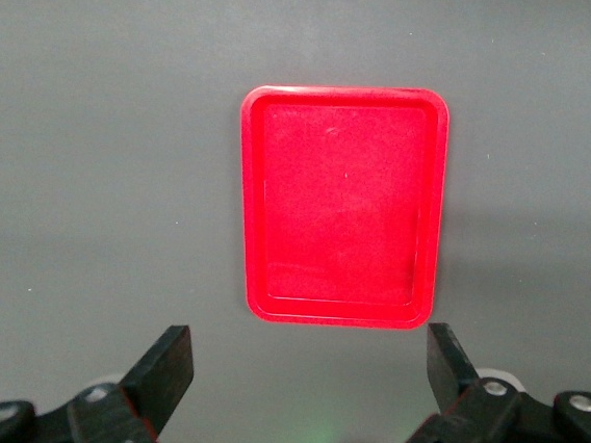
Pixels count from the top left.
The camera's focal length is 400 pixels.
Query: distance gripper fingertips→the red tray @ (343, 209)?
Result: The red tray @ (343, 209) is 404 mm away.
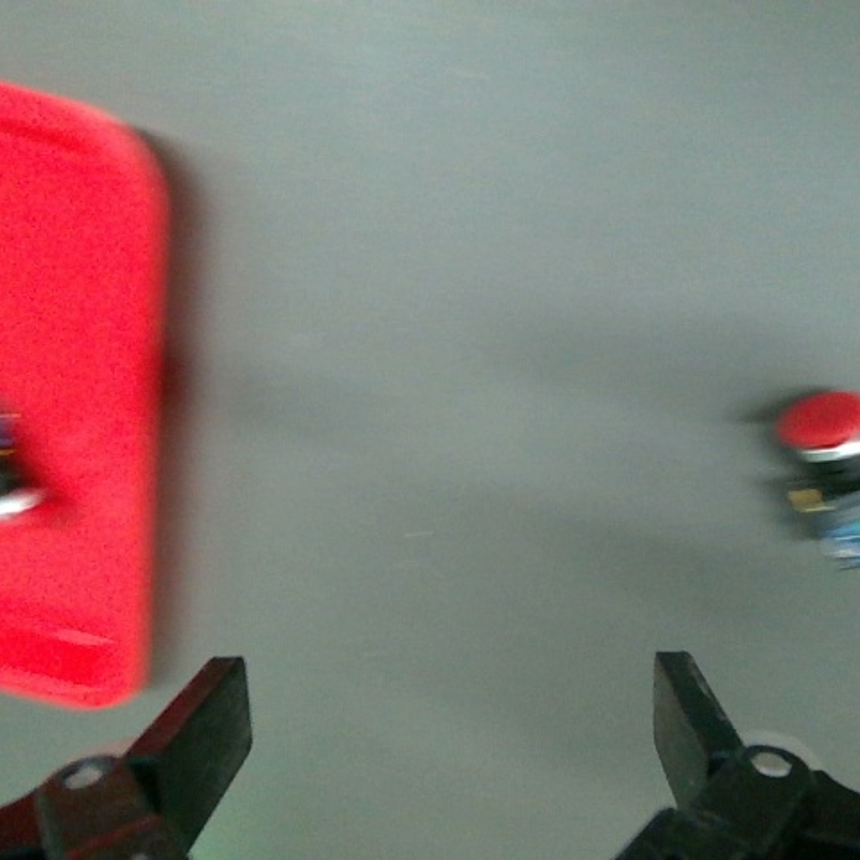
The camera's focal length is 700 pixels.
Query: distance gripper fingertips→the red tray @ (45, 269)?
Result: The red tray is 307 mm away.
